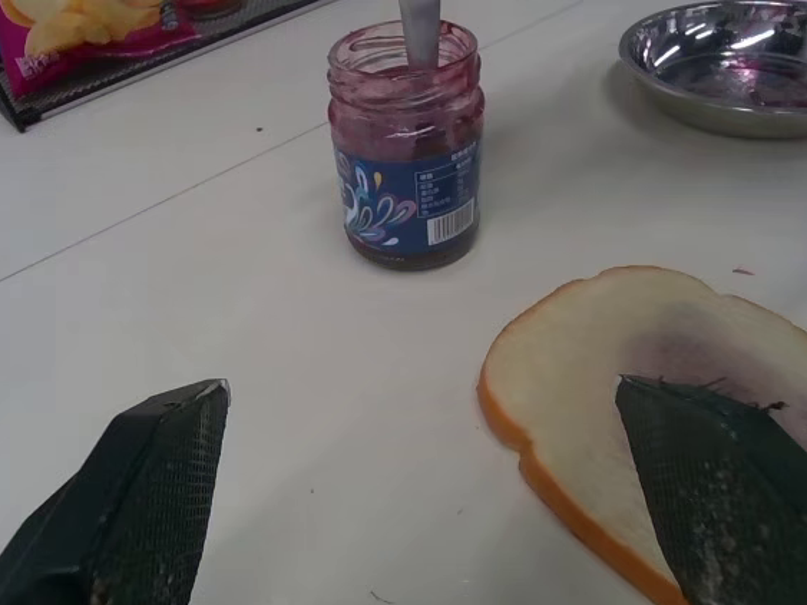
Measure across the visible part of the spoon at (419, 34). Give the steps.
Actual span ~ 1.2 cm
Edge pixels: (404, 35), (440, 33)
Span in the image = sqrt((440 - 404)**2 + (35 - 33)**2) = 36 px
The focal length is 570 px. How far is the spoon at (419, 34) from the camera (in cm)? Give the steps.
Depth = focal length * actual span / span in the image = 570 * 1.2 / 36 = 19.0 cm
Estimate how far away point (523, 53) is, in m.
0.360
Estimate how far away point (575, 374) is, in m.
0.173
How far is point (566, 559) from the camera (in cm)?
14.8
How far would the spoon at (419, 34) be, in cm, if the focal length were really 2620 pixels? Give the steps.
Depth = focal length * actual span / span in the image = 2620 * 1.2 / 36 = 87.3 cm
